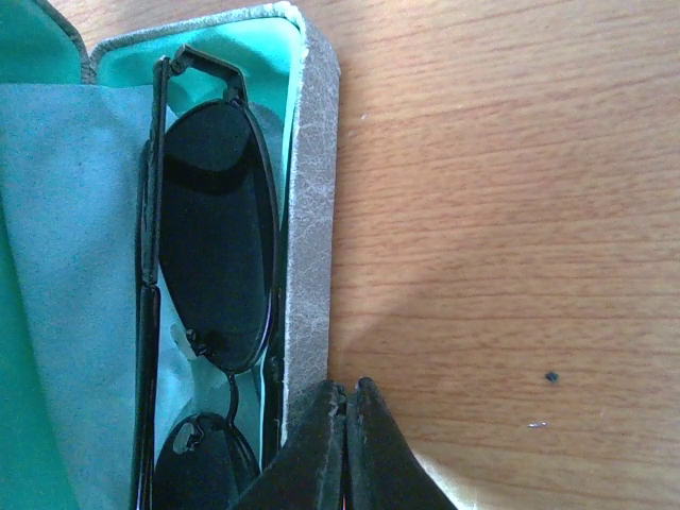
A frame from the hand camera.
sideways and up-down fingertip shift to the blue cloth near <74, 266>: Left: 6.8 cm; up: 2.3 cm.
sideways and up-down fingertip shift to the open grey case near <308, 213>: Left: 0.8 cm; up: 4.1 cm.
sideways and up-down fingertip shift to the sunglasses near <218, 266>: Left: 2.9 cm; up: 2.7 cm.
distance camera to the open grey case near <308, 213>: 8.6 cm.
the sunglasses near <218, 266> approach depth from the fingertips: 1.2 cm.
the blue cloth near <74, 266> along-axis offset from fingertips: 1.9 cm.
